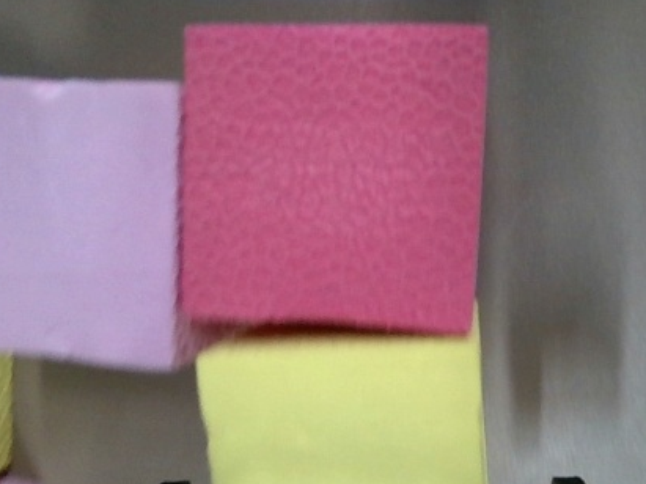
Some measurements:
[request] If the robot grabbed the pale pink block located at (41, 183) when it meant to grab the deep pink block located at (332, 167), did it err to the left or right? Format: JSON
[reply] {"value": "left"}
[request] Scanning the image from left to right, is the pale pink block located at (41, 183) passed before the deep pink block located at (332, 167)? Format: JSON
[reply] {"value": "yes"}
